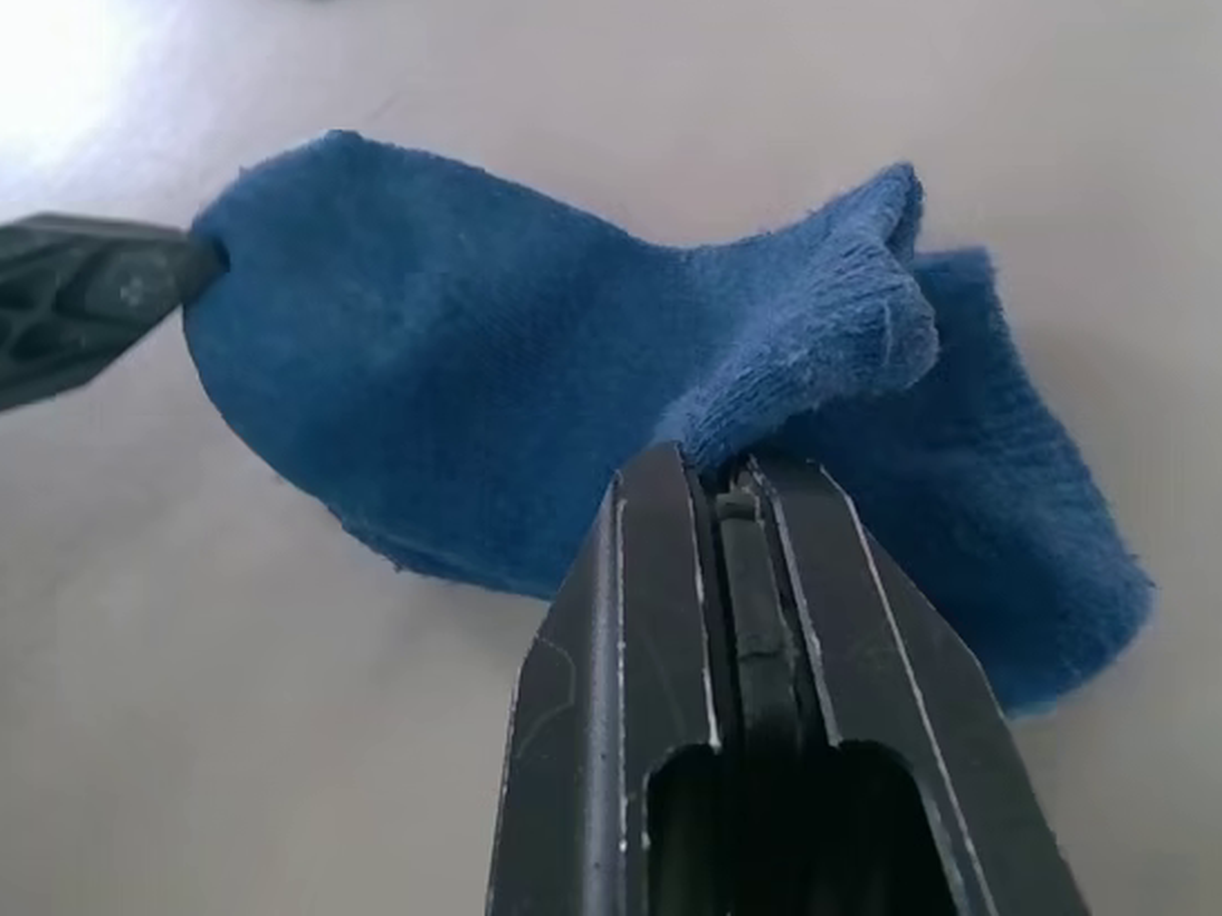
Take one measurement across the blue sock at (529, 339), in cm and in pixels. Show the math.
Physical size ≈ 14.4 cm
Edge pixels: (228, 271), (1082, 464)
Size in the image = √((1082 − 228)² + (464 − 271)²) = 876 px
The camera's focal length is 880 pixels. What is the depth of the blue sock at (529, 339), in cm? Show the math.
Distance from the camera = focal length × physical size ÷ size in the image = 880 × 14.4 ÷ 876 = 14.5 cm
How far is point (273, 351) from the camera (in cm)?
15.6
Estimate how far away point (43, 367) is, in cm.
14.7
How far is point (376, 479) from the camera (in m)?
0.14
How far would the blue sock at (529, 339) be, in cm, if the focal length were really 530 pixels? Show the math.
Distance from the camera = focal length × physical size ÷ size in the image = 530 × 14.4 ÷ 876 = 8.7 cm
